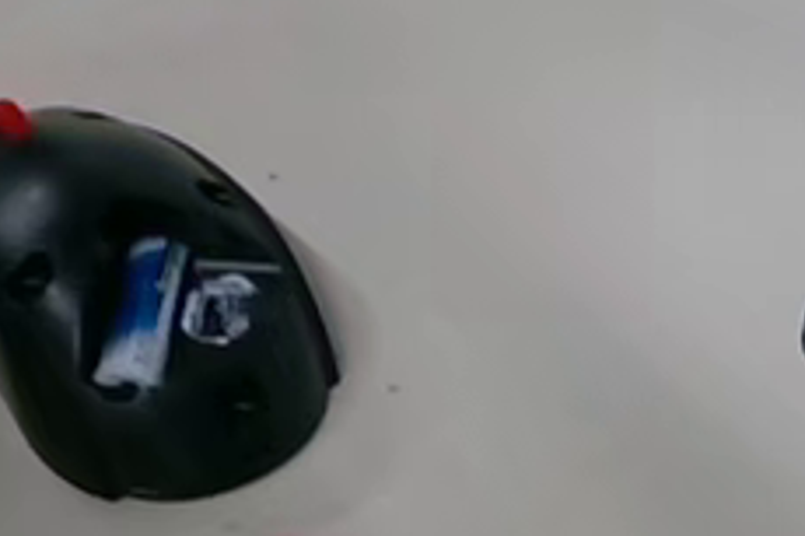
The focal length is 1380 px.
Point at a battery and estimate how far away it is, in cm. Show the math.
Position in the image: (141, 313)
Edges: (123, 395), (165, 239)
Apparent size = √((165 - 123)² + (395 - 239)²) = 162 px
Actual size ≈ 2.9 cm
Distance from the camera = focal length × actual size / apparent size = 1380 × 2.9 / 162 = 24.7 cm
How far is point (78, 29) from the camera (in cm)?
36.1
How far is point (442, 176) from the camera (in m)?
0.305
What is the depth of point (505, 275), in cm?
28.0
